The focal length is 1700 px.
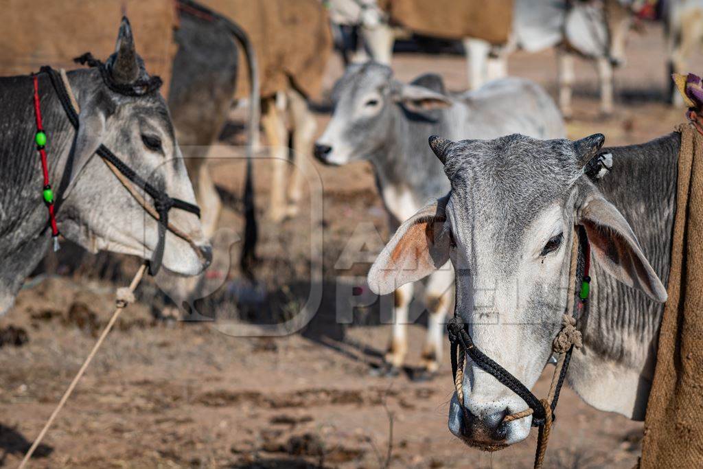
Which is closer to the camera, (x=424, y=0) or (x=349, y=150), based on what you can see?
(x=349, y=150)

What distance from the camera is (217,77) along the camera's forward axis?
1273 centimetres

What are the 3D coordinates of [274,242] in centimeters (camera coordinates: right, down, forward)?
(-70, 7, 1548)

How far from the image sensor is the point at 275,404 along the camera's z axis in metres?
9.98

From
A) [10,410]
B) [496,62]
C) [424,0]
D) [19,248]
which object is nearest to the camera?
[19,248]

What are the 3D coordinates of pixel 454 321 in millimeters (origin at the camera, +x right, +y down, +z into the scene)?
(292, 246, 4848)

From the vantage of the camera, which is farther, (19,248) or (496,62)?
(496,62)

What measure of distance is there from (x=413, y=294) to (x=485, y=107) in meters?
2.18

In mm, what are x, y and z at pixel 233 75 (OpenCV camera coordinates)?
(-907, -1227, 13133)

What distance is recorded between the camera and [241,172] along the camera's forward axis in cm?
1981

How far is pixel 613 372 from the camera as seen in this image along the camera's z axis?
5.63m

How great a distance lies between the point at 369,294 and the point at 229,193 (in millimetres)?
5424

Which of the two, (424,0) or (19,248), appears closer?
(19,248)

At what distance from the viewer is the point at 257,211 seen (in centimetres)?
1722

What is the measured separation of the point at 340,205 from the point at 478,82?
325 centimetres

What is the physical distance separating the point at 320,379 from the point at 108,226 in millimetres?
3753

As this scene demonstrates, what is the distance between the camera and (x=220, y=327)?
12180mm

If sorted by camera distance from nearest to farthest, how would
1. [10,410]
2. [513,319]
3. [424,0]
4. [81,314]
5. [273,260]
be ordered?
[513,319] < [10,410] < [81,314] < [273,260] < [424,0]

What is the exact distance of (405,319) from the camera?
11258 mm

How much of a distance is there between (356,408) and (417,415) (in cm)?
37

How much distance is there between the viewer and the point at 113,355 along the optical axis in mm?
11187

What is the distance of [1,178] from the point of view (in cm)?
668

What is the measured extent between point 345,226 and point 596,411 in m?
6.88
